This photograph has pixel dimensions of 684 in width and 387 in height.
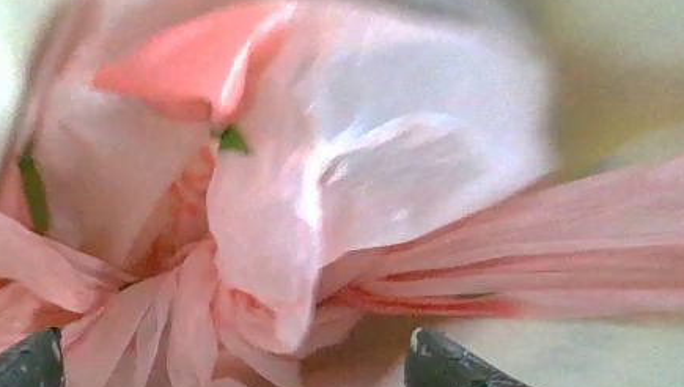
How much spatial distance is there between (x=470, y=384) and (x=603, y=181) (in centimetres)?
8.8

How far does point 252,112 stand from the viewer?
15.6 centimetres

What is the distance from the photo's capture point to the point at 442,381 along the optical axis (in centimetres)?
12.4

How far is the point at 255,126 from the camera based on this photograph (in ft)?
0.509

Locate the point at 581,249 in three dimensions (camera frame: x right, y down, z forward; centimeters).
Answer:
(6.0, 1.5, 18.3)

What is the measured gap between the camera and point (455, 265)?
19.3cm

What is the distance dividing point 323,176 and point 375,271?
0.054m

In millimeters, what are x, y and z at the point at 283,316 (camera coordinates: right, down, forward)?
(-14, 30, 163)

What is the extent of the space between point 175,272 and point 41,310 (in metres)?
0.042

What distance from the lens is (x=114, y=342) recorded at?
18.0 cm

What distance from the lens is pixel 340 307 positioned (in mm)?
205

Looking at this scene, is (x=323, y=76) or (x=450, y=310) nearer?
(x=323, y=76)

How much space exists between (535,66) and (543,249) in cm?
4.9

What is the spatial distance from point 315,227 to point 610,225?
7.6 cm

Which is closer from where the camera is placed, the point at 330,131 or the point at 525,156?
the point at 330,131

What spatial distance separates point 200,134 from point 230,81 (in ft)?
0.065

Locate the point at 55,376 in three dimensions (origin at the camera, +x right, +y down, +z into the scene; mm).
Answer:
(-61, 39, 135)

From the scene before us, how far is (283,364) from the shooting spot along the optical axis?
191 millimetres

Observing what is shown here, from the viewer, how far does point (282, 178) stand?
0.150 meters

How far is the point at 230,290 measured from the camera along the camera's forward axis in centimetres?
16.9
